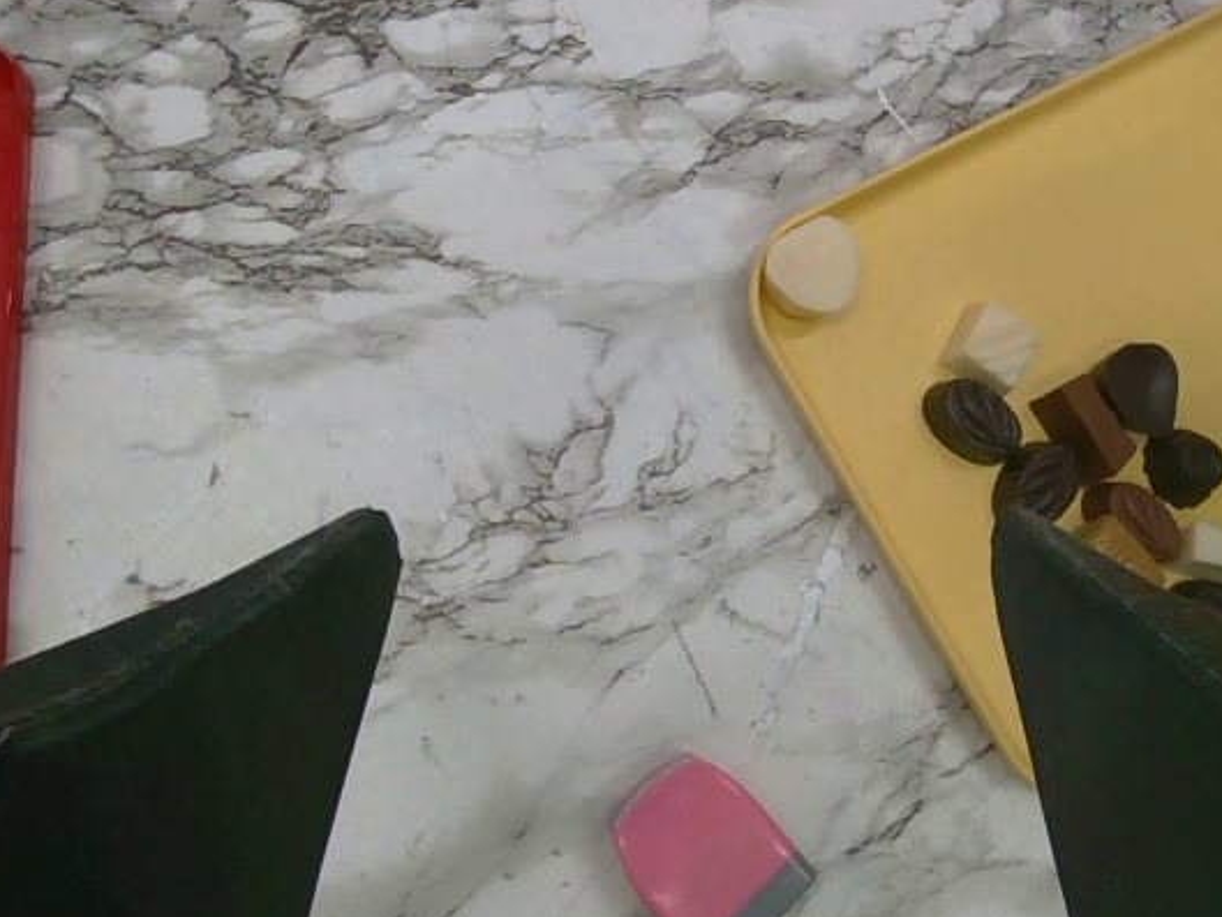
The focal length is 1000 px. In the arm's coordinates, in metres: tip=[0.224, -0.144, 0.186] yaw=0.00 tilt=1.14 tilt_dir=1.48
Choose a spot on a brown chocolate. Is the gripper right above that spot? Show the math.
Brown chocolate: at (1073, 414)
Where the gripper would land: (592, 604)
Offset right in the image ≈ 0.159 m
Offset up in the image ≈ 0.064 m
Image right, in the arm's axes = (cos(yaw), sin(yaw)) = (cos(0.00), sin(0.00)) = (1.000, 0.000)
Image up, in the arm's axes = (-sin(yaw), cos(yaw)) = (0.000, 1.000)
Move = offset right × image right + offset up × image up = 0.159 × (1.000, 0.000) + 0.064 × (0.000, 1.000) = (0.159, 0.064) m
Goal = tip + move = (0.224, -0.144) + (0.159, 0.064) = (0.383, -0.080) m
Length of the move = √(0.159² + 0.064²) = 0.171 m
Lined up (within 0.02 m)? 0.171 ≥ 0.02, so no
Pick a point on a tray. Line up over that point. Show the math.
Tray: at (1216, 206)
Where the gripper would land: (592, 604)
Offset right in the image ≈ 0.240 m
Offset up in the image ≈ 0.157 m
Image right, in the arm's axes = (cos(yaw), sin(yaw)) = (cos(0.00), sin(0.00)) = (1.000, 0.000)
Image up, in the arm's axes = (-sin(yaw), cos(yaw)) = (0.000, 1.000)
Move = offset right × image right + offset up × image up = 0.240 × (1.000, 0.000) + 0.157 × (0.000, 1.000) = (0.240, 0.157) m
Goal = tip + move = (0.224, -0.144) + (0.240, 0.157) = (0.464, 0.013) m
Length of the move = √(0.240² + 0.157²) = 0.287 m
Lined up before moving (within 0.02 m)? 0.287 ≥ 0.02, so no
